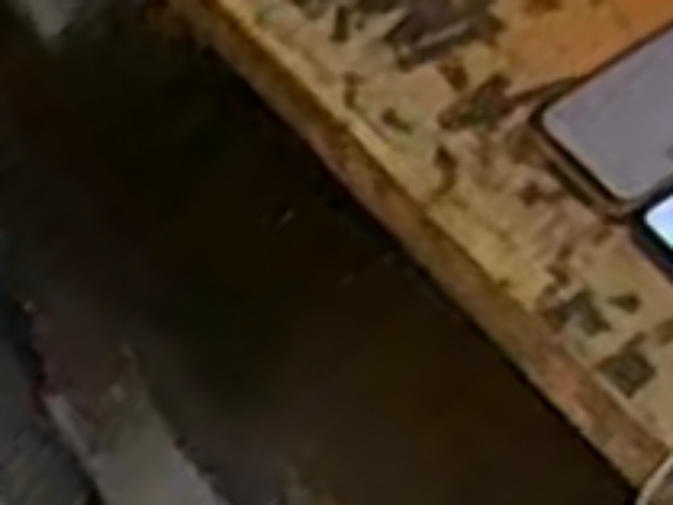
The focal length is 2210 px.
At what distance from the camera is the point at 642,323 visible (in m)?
1.036

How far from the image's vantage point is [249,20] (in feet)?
3.886

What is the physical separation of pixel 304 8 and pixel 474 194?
0.161 meters

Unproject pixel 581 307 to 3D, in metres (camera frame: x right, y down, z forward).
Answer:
(0.118, 0.026, 1.055)

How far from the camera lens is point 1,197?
2.039m

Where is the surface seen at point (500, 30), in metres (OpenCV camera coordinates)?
(0.087, -0.117, 1.160)

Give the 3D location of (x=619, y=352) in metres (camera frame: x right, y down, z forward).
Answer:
(0.133, 0.047, 1.027)

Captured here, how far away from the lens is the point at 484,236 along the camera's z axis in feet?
3.565

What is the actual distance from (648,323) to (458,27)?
0.217 metres

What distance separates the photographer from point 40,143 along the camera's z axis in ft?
6.519

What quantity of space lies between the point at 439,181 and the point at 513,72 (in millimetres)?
83

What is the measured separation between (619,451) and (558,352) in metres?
0.057

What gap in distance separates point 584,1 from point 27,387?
655 millimetres

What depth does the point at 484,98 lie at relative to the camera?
1122 mm

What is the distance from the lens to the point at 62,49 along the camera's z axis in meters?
1.922

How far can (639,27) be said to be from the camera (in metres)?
1.149

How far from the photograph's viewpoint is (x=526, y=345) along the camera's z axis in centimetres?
108.7
